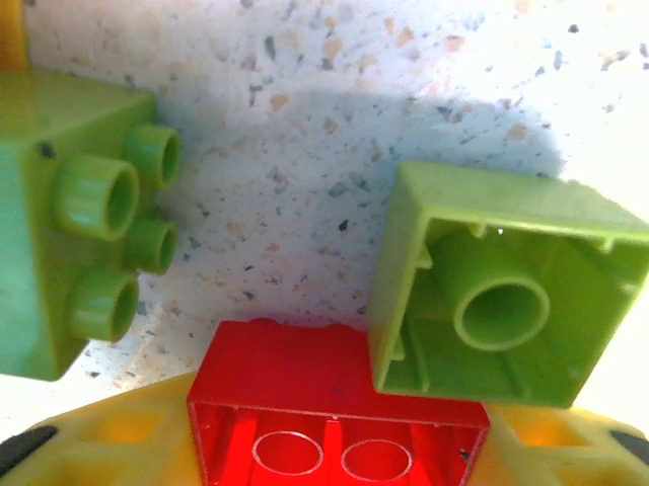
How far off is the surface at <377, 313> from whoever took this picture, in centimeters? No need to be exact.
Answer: about 7 centimetres
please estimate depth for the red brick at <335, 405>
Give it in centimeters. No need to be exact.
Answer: about 6 centimetres
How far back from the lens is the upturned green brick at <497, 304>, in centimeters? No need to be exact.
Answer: about 6 centimetres
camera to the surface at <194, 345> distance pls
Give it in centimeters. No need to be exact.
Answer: about 9 centimetres
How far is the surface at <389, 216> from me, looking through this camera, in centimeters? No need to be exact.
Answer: about 7 centimetres
